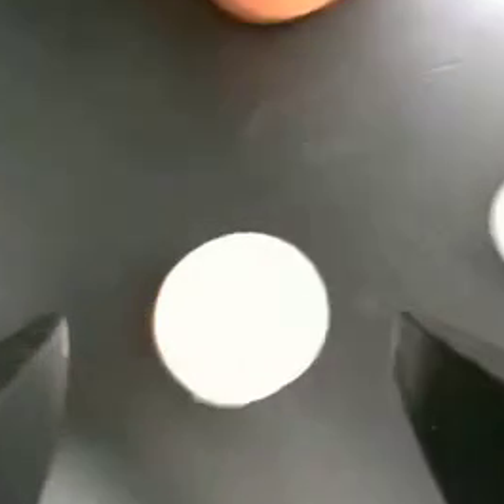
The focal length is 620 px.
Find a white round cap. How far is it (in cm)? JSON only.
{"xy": [240, 307], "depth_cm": 17.0}
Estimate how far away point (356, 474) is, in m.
0.229
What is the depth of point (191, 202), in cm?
24.2
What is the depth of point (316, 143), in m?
0.252
